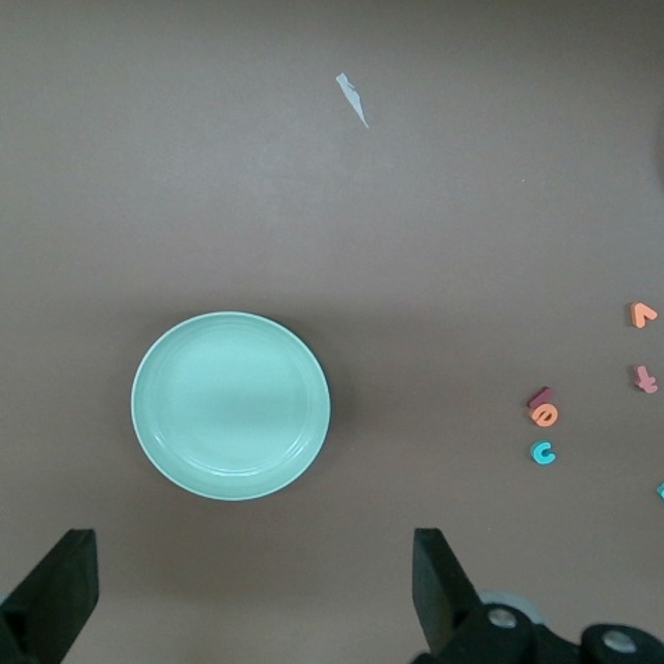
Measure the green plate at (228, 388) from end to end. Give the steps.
Actual size ≈ 19.7 cm
Edges: (162, 337), (300, 475)
Size in pixels = √((300 − 162)² + (475 − 337)²) = 195 px
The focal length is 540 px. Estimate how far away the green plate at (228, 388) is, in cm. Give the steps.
Distance from the camera = focal length × actual size / size in pixels = 540 × 19.7 / 195 = 54.6 cm
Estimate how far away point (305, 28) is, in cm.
48.6
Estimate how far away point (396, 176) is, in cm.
51.4
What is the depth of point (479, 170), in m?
0.51
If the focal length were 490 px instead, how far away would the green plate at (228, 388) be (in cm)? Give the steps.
Distance from the camera = focal length × actual size / size in pixels = 490 × 19.7 / 195 = 49.5 cm
